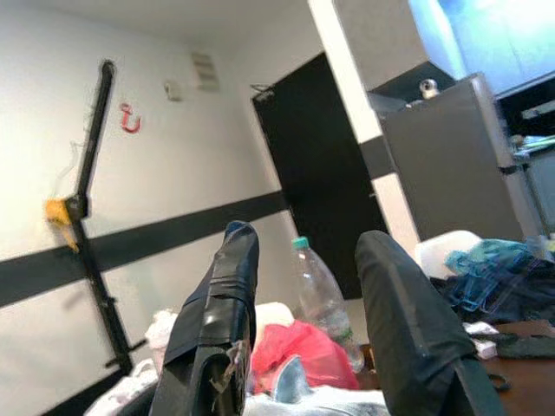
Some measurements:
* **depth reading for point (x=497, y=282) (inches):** 38.9
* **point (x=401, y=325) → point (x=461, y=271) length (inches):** 47.0
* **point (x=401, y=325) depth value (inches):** 2.7
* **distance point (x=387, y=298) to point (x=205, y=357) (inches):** 1.5
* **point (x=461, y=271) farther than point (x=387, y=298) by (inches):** 40.6
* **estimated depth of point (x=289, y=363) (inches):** 17.5
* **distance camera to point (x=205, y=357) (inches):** 2.4
